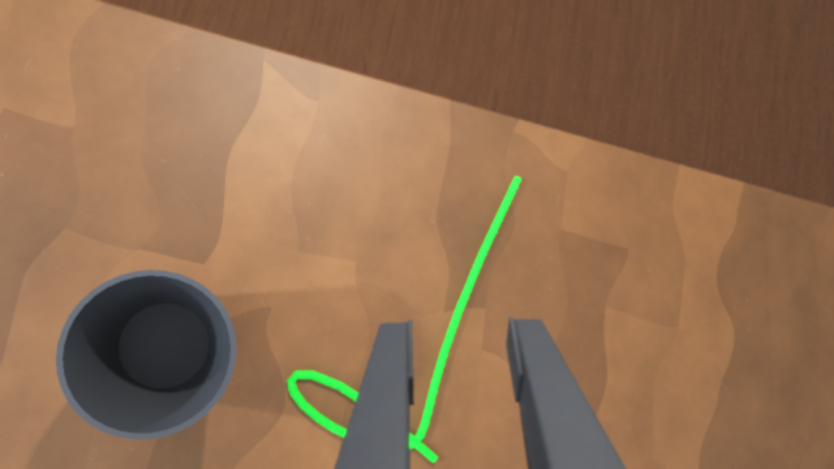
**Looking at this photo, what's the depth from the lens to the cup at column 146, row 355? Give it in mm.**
about 400 mm

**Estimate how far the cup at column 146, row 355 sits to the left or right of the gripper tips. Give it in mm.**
left by 178 mm

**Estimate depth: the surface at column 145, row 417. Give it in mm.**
about 341 mm

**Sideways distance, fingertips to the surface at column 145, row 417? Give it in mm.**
left by 155 mm

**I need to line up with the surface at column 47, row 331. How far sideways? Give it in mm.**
left by 234 mm

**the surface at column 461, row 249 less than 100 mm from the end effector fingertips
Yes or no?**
no

